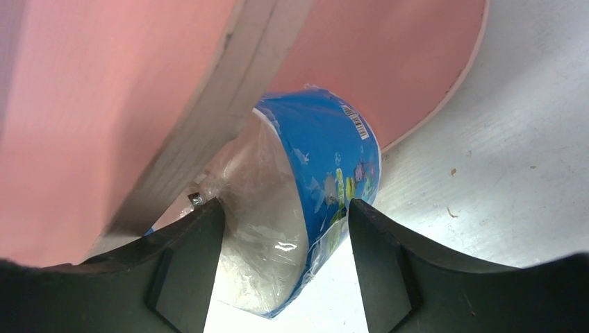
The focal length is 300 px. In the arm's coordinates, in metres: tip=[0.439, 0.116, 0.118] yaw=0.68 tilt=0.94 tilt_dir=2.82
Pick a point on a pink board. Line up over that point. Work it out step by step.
Pink board: at (385, 51)
Where the gripper would land: (286, 202)
Error right in the picture ≈ 0.019 m
Error up in the picture ≈ 0.085 m
Picture right, in the arm's axes = (cos(yaw), sin(yaw)) = (cos(0.68), sin(0.68)) = (0.778, 0.629)
Picture up, in the arm's axes = (-sin(yaw), cos(yaw)) = (-0.629, 0.778)
Move = error right × picture right + error up × picture up = 0.019 × (0.778, 0.629) + 0.085 × (-0.629, 0.778) = (-0.039, 0.078) m
Goal = tip + move = (0.439, 0.116) + (-0.039, 0.078) = (0.400, 0.194) m
Distance to move = √((-0.039)² + 0.078²) = 0.087 m
Lined up to begin with (within 0.02 m)? 0.087 ≥ 0.02, so no
